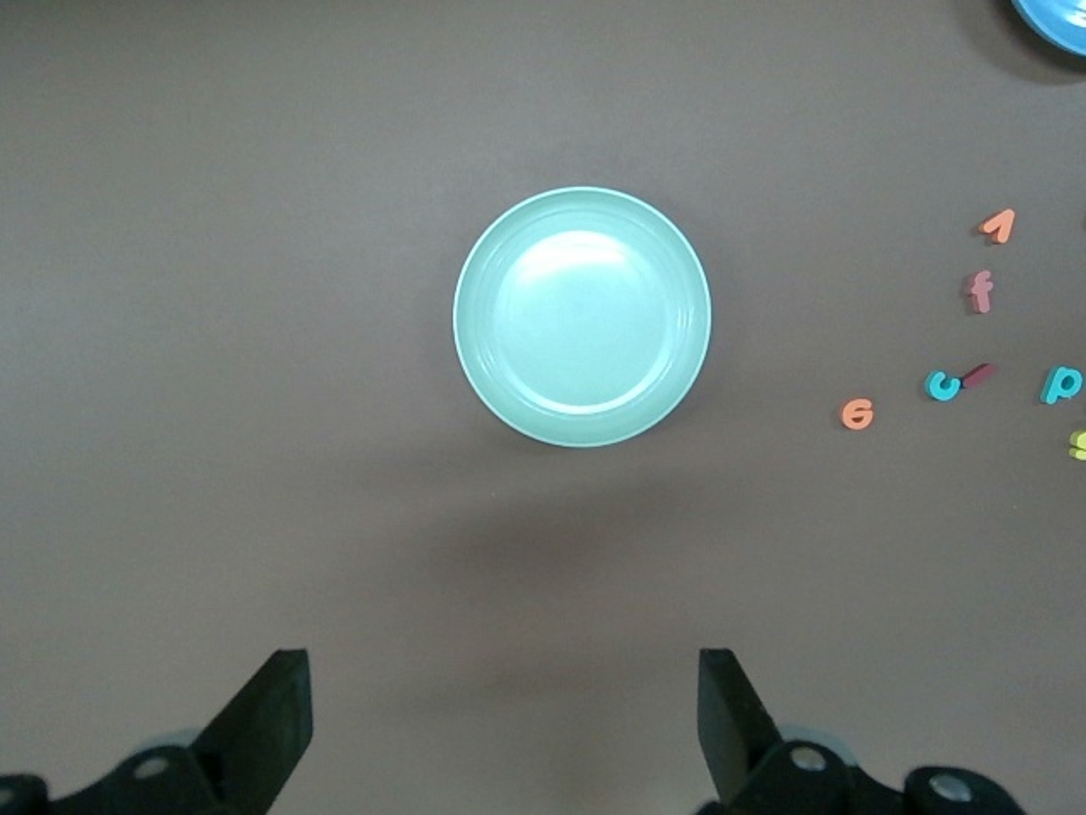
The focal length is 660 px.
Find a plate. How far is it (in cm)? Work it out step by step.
Position in the image: (582, 289)
Edge pixels: (582, 187), (582, 445)
Size in the image = 445 - 187 = 258 px
True size ≈ 19.6 cm
Depth = focal length * true size / size in the image = 660 * 19.6 / 258 = 50.1 cm
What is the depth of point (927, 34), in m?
0.490
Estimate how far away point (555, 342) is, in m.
0.522
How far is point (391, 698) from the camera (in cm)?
58.3
